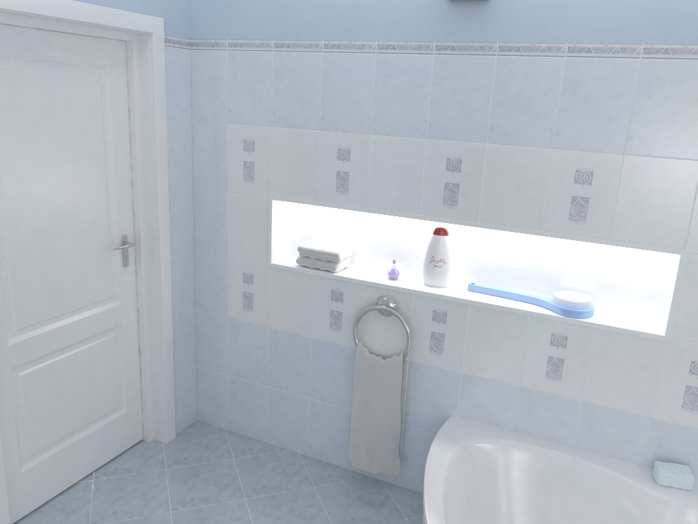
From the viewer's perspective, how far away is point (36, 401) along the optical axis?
258cm

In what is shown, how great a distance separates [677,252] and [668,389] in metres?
0.54

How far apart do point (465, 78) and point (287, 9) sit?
869mm

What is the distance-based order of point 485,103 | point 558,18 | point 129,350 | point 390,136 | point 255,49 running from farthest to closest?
point 129,350 → point 255,49 → point 390,136 → point 485,103 → point 558,18

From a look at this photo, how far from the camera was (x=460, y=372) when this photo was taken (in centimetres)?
269

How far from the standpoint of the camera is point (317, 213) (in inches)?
120

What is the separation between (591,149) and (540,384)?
0.98 metres

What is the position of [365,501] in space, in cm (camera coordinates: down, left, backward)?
(112, -8, -283)

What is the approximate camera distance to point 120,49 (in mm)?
2684

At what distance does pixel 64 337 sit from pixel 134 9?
57.0 inches

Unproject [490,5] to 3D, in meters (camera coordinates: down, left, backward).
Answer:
(-0.98, -0.54, -2.30)

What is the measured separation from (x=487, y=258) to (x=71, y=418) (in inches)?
79.8

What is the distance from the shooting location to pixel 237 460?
3096mm

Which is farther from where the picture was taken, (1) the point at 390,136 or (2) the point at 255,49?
(2) the point at 255,49

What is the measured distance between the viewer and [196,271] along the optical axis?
3213 millimetres

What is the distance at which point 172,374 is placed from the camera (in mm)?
3158

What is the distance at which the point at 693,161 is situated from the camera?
213 centimetres

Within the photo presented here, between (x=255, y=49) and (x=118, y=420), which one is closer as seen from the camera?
(x=255, y=49)

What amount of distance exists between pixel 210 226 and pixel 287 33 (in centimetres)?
103

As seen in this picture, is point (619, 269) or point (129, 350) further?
point (129, 350)

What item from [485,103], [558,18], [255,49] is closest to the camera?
[558,18]

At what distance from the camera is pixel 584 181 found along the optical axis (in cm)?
230

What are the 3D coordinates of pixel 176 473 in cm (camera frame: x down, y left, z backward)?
(104, 85, -297)
